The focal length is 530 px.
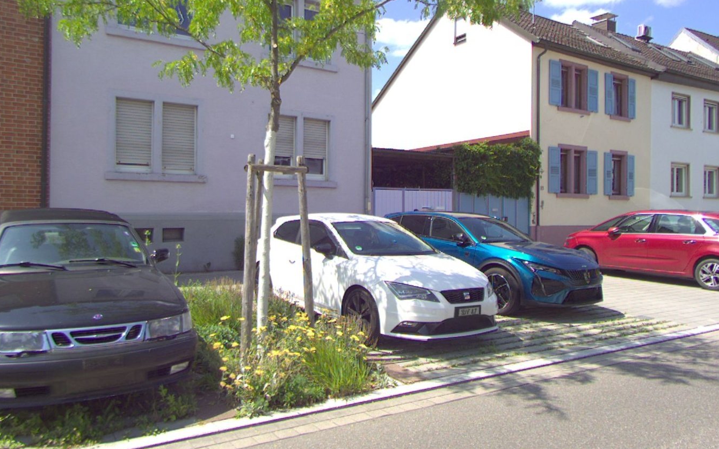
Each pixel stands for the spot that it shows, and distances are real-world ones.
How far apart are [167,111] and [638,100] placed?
19.1 metres

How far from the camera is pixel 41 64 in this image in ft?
31.2

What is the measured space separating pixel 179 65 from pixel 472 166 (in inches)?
477

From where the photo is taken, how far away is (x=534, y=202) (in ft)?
61.2

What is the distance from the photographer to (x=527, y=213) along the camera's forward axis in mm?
18535

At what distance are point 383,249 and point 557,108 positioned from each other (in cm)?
1504

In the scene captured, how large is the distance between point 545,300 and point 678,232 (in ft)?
20.4

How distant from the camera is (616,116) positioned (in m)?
21.4

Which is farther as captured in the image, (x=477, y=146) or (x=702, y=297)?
(x=477, y=146)

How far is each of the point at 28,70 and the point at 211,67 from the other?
5982 mm

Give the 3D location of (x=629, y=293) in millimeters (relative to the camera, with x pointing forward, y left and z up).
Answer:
(10398, -4957, -1219)

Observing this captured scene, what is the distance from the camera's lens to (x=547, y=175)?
19.0 meters

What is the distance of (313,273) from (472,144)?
11.0 metres

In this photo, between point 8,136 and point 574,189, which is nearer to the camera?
point 8,136

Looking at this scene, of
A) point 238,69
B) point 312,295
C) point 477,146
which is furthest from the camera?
point 477,146

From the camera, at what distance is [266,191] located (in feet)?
17.6

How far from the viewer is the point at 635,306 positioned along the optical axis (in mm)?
9020

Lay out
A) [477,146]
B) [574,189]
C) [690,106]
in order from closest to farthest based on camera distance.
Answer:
[477,146] < [574,189] < [690,106]

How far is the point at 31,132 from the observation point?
957 cm

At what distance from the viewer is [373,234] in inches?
326

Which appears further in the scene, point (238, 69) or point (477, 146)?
point (477, 146)

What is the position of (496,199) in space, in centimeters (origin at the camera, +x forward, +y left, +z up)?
(1761, -436, 80)

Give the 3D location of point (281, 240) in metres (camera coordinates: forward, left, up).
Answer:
(7.70, 1.16, -0.22)
